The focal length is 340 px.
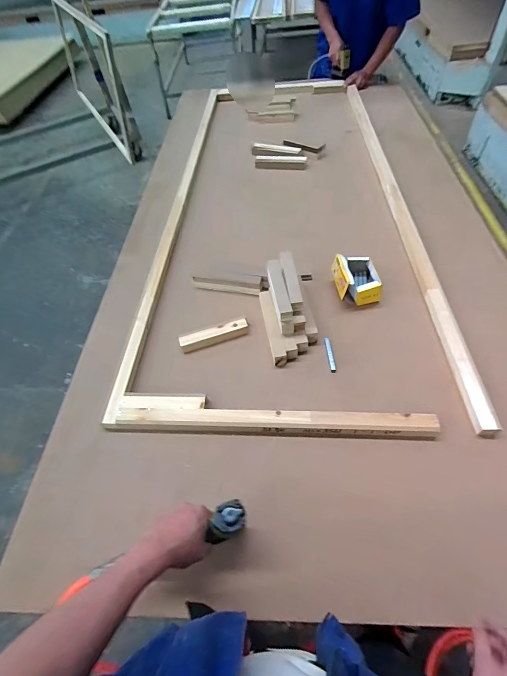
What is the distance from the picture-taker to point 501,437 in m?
0.722

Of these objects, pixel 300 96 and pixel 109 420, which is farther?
pixel 300 96

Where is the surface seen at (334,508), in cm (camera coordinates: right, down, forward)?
(17.3, 36.6, 73.3)

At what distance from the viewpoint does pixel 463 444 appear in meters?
0.738

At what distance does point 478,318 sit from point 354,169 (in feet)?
2.566

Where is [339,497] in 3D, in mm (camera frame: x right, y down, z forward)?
(187, 344, 739)

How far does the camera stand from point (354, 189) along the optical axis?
4.183 feet

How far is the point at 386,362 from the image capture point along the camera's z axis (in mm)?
832

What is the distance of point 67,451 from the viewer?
77.6 centimetres

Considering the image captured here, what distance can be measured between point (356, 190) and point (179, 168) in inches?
29.67

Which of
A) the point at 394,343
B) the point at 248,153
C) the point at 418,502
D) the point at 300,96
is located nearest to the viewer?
the point at 418,502

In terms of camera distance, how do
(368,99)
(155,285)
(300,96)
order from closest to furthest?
(155,285), (300,96), (368,99)

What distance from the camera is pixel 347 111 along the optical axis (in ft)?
5.307

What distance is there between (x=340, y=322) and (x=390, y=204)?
0.537 metres

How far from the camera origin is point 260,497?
71.0 centimetres

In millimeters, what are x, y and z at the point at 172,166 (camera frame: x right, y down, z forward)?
(-352, -748, 1491)

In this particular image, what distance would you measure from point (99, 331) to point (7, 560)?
555mm

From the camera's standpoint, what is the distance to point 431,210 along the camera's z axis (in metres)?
1.124

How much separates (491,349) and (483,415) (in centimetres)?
22.6

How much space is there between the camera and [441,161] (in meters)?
1.323

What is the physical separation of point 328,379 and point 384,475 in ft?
0.785

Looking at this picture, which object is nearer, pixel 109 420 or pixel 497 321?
pixel 109 420
